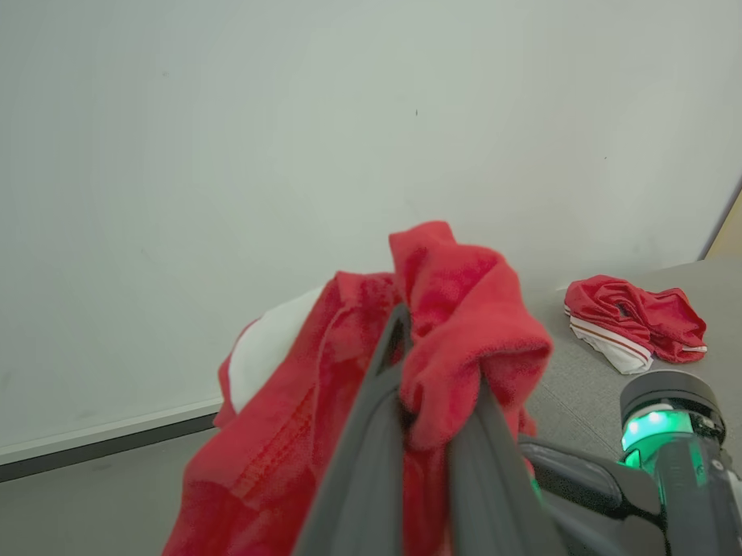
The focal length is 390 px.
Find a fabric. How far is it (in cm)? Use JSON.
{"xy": [651, 323], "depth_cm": 54.8}
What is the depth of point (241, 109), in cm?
53.6
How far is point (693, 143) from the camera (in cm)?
114.7
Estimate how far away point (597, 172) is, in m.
0.99
